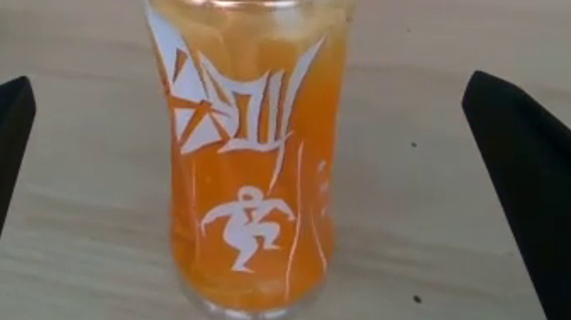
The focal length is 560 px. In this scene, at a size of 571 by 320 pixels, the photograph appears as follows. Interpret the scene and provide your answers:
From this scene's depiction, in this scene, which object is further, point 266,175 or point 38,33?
point 38,33

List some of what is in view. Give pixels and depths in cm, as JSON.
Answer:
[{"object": "orange bottle", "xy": [249, 200], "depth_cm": 18.4}]

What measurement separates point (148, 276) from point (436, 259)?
0.132m

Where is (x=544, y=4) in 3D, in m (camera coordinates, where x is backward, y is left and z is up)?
(-0.439, -0.194, 0.119)

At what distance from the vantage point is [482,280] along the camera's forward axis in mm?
264

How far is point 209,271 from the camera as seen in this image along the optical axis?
0.214 m

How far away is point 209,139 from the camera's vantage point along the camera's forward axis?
0.168 metres

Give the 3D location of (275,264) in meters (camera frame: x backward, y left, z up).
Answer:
(-0.208, 0.004, -0.038)

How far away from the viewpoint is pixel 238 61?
0.473 feet

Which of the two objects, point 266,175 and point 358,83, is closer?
point 266,175

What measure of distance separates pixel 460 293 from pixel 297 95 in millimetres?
143

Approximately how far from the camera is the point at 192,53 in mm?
145

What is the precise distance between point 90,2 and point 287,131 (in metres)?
0.349

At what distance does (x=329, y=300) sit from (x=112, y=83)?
8.17 inches

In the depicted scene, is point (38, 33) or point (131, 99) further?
point (38, 33)

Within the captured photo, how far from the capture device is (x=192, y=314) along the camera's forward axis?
24.5cm

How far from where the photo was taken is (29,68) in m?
0.378

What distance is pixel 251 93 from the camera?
15.2 centimetres
